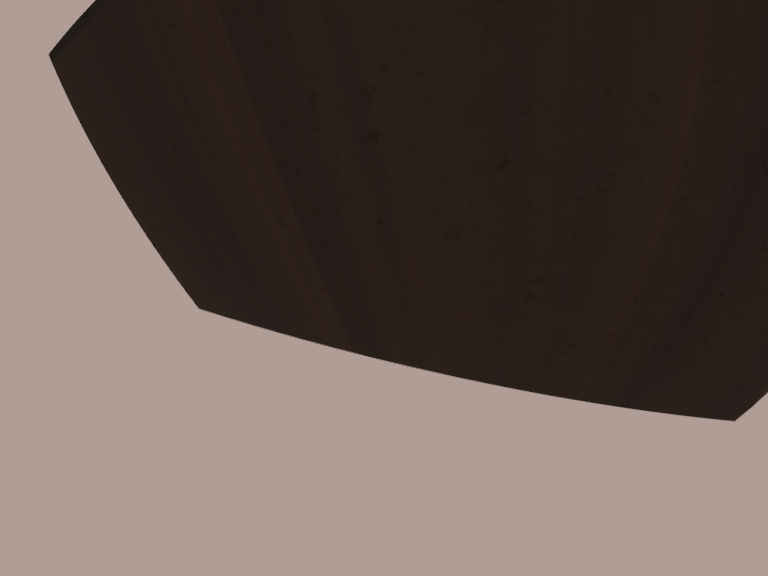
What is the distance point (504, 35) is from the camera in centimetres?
85.6

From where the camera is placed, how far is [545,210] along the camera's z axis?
1254 mm

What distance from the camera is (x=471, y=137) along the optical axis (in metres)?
1.16

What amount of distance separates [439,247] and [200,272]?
2.10 m

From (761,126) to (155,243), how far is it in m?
3.81

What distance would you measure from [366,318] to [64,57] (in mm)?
2800

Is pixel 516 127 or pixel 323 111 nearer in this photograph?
pixel 516 127

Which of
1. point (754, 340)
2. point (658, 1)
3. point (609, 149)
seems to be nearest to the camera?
point (658, 1)

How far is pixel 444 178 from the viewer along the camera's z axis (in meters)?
1.33

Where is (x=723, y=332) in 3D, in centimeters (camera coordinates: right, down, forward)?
(164.4, 21.6, 122.3)

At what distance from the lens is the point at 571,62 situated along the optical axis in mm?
832

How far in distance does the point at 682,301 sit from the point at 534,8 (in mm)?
1319

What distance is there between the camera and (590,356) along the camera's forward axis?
174.0cm

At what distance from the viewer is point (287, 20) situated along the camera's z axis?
1.03m

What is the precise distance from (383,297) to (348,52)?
4.279 ft

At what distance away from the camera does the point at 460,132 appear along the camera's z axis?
1.16 m

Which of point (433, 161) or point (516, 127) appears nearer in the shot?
point (516, 127)

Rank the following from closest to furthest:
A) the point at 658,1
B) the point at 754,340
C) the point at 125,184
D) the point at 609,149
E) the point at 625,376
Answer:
the point at 658,1
the point at 609,149
the point at 754,340
the point at 625,376
the point at 125,184

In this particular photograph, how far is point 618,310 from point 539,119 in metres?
0.96

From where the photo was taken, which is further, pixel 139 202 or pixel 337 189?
pixel 139 202

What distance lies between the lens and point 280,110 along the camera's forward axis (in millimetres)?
1349

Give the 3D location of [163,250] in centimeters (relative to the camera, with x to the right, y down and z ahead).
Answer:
(-190.9, -32.5, 276.5)

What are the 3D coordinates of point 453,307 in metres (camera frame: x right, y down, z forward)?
(0.361, 0.101, 1.879)
